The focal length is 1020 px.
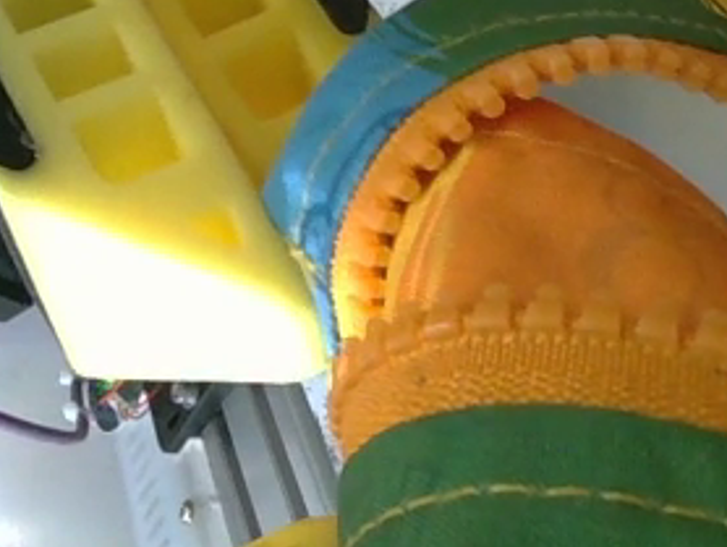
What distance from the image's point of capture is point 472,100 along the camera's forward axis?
0.308 feet

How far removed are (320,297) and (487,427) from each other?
38mm

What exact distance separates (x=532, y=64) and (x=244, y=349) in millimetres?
46

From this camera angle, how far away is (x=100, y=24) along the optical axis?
11.9 centimetres

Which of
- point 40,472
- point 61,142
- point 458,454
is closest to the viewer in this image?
point 458,454

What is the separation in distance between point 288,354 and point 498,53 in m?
0.040

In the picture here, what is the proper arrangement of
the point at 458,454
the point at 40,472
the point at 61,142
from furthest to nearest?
the point at 40,472
the point at 61,142
the point at 458,454

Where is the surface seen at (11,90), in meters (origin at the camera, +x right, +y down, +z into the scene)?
(-0.040, -0.021, 0.114)

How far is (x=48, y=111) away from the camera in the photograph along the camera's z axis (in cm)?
11.3

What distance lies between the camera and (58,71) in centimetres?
11.7

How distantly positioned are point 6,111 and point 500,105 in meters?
0.056

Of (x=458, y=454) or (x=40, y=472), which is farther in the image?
(x=40, y=472)

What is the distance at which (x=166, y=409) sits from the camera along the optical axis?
0.472 metres

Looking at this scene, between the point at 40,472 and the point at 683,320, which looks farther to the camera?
the point at 40,472

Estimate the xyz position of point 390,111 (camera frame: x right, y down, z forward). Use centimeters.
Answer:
(0.3, -1.6, 9.6)

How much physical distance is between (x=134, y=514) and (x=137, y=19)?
410 mm

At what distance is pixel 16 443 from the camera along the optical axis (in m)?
0.647

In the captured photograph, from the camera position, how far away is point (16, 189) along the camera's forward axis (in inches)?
4.29

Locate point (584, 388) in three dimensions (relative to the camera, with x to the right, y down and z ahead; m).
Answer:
(0.015, 0.008, 0.070)

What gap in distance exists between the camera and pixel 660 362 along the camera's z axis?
0.071 m

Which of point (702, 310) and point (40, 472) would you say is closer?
point (702, 310)

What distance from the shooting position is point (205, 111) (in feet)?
0.377
